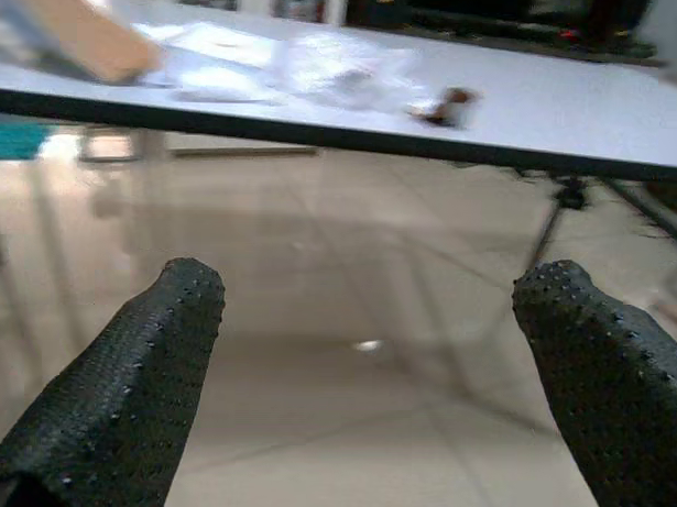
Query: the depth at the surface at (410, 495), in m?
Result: About 0.825 metres
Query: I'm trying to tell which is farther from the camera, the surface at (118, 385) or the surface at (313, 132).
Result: The surface at (313, 132)
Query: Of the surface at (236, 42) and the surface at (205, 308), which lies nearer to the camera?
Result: The surface at (205, 308)
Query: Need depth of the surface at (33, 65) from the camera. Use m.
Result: About 0.408 metres
